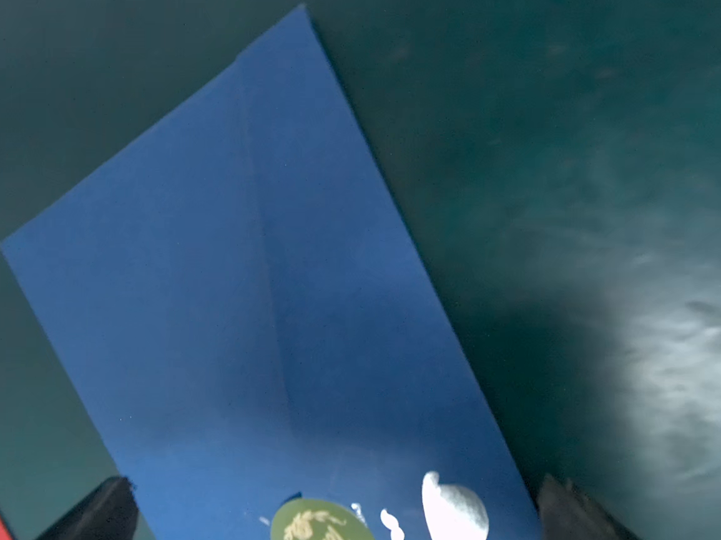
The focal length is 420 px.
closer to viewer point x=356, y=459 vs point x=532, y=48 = Point x=532, y=48.
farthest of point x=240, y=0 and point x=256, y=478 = Point x=256, y=478.
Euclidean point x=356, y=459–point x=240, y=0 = 104 mm.
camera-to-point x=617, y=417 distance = 91 mm.
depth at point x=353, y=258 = 96 mm.
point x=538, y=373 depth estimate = 92 mm.
